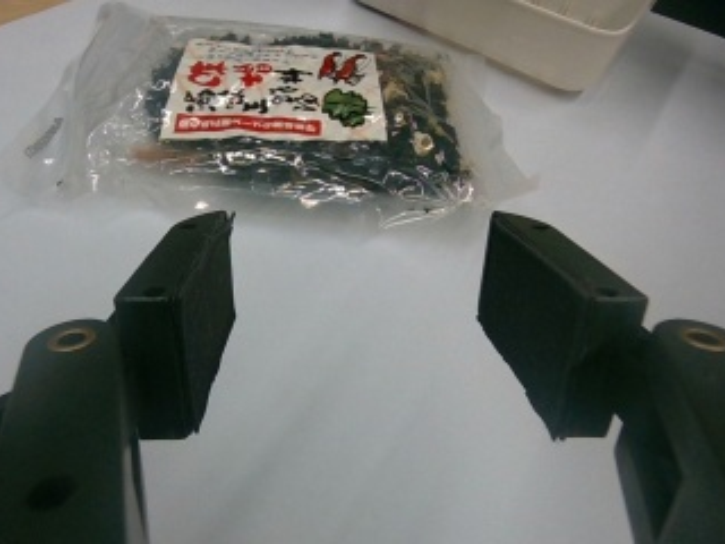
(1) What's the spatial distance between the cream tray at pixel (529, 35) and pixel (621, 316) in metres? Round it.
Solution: 0.33
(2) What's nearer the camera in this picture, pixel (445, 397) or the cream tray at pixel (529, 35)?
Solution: pixel (445, 397)
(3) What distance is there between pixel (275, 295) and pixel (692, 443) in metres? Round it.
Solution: 0.18
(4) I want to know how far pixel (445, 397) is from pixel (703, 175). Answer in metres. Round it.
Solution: 0.26
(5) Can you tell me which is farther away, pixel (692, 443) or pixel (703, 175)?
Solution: pixel (703, 175)
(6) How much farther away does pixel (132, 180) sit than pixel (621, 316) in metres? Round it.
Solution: 0.16
